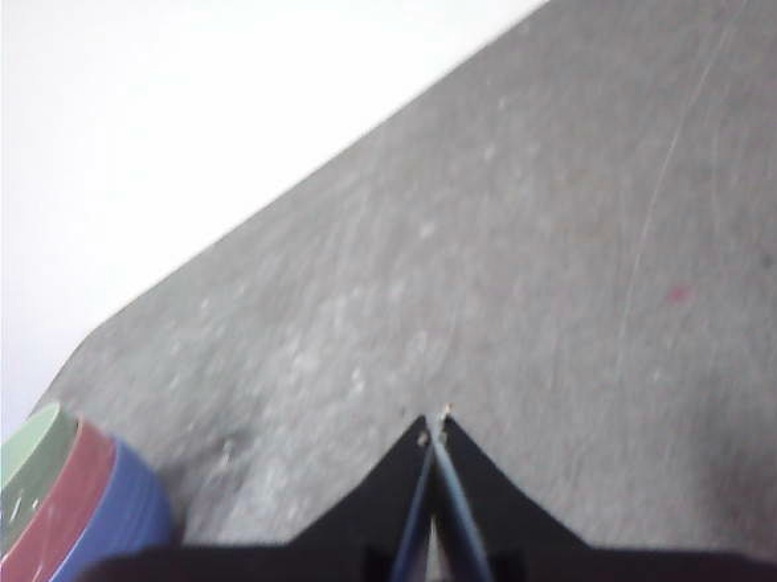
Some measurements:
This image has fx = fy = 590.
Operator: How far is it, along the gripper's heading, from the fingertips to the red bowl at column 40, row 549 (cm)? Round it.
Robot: 12
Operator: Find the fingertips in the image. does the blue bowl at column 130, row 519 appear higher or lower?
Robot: lower
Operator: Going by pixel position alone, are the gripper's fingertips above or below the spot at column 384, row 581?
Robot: above
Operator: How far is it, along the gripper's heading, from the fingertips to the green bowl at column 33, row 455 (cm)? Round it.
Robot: 15
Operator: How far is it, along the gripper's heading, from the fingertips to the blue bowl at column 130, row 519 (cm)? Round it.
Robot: 16
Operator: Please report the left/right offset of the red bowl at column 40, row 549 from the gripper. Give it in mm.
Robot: 199 left
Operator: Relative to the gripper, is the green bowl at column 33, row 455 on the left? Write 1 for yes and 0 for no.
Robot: 1
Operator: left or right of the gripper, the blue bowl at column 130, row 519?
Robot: left
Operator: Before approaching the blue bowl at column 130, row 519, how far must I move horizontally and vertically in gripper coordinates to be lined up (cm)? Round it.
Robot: 17 left, 16 down
